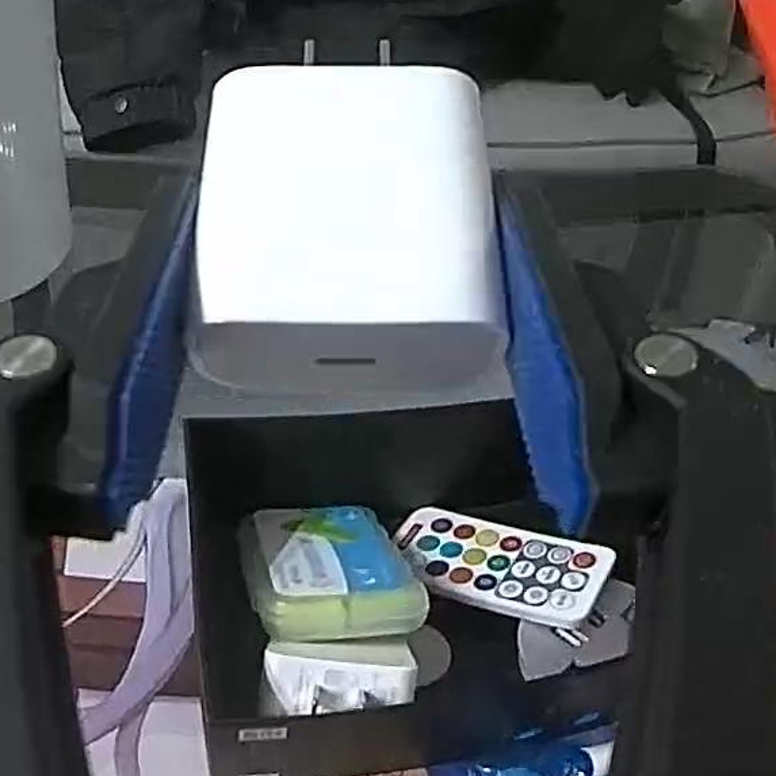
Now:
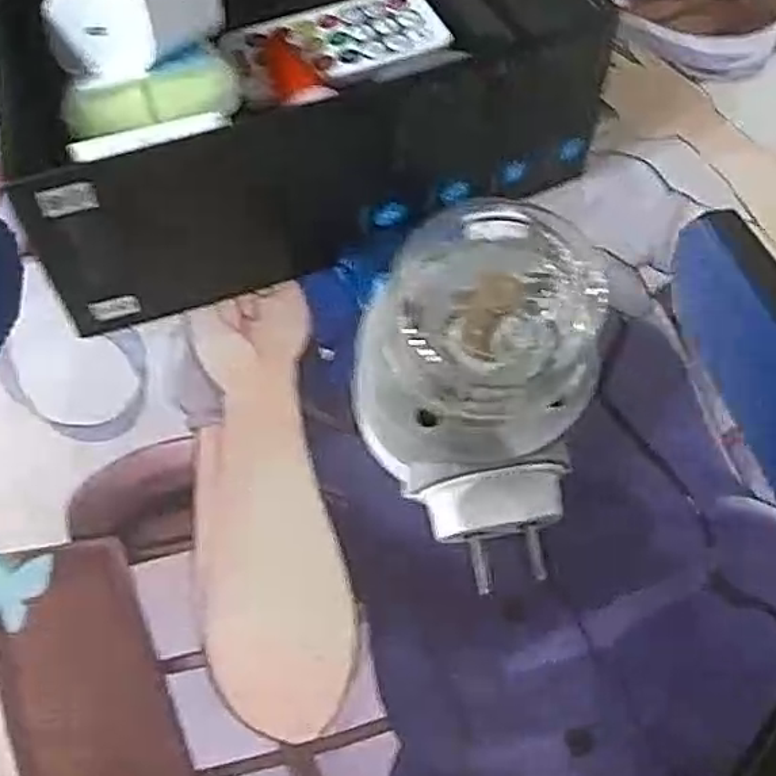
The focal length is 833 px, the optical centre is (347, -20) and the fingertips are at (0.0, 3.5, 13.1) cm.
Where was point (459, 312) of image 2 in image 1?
out of view
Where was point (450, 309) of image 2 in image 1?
out of view
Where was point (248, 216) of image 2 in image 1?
[415, 737]
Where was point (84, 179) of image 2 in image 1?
[282, 726]
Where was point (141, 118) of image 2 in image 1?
[336, 630]
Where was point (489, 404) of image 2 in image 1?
out of view
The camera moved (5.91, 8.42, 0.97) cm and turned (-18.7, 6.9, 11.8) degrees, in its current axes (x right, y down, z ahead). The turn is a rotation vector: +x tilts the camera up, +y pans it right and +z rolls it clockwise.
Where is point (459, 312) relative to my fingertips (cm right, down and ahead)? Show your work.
In image 1: out of view, so can't triangulate
Estimated depth: about 15.6 cm
Right of the camera: about 2.2 cm
Down from the camera: about 6.6 cm
Offset = (right, down, depth) - fingertips = (2.2, 6.6, 15.6) - (0.0, 3.5, 13.1) = (2.2, 3.1, 2.5) cm
Would closing now pinch that exact spot? no
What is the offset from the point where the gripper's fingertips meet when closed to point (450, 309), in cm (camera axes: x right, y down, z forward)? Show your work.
In image 1: out of view, so can't triangulate
Estimated depth: about 15.7 cm
Right of the camera: about 2.1 cm
Down from the camera: about 6.6 cm
Offset = (right, down, depth) - fingertips = (2.1, 6.6, 15.7) - (0.0, 3.5, 13.1) = (2.1, 3.1, 2.6) cm
Would closing now pinch that exact spot? no
